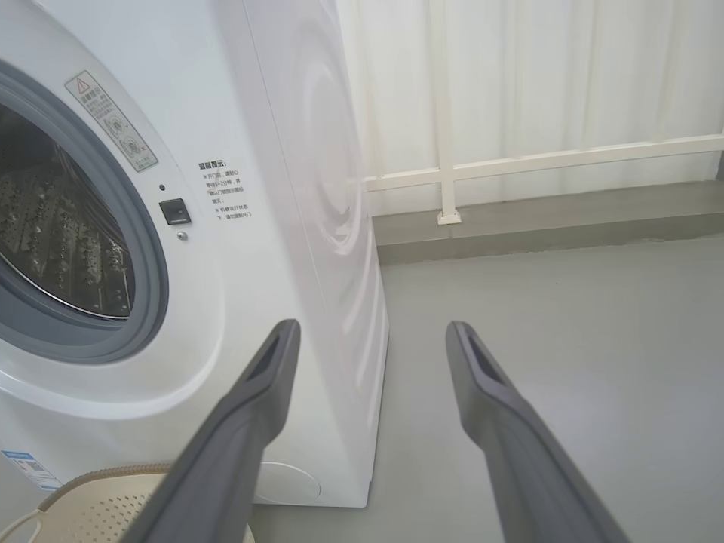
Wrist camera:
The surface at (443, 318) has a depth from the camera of 35.3 inches.
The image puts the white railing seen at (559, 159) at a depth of 44.1 inches.
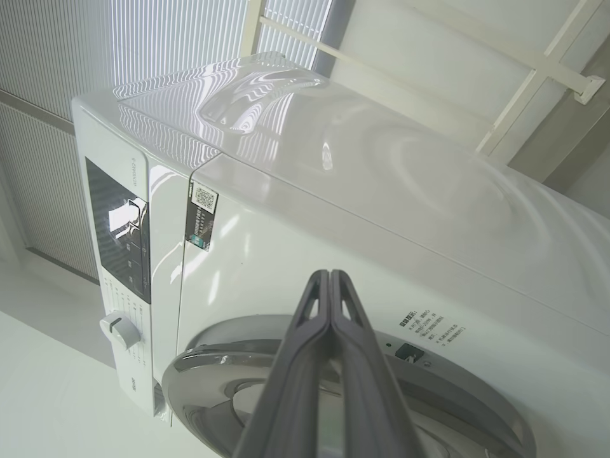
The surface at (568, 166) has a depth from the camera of 33.3 inches.
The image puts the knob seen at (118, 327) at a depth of 16.3 inches.
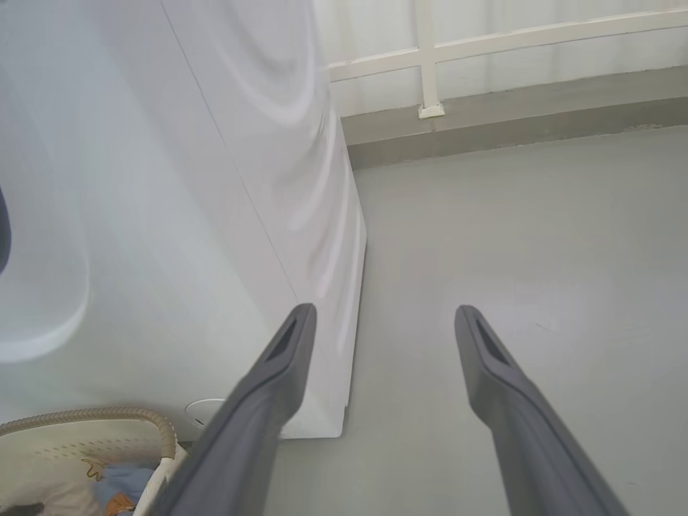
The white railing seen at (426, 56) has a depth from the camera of 38.4 inches.
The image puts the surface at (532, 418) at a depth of 2.6 inches.
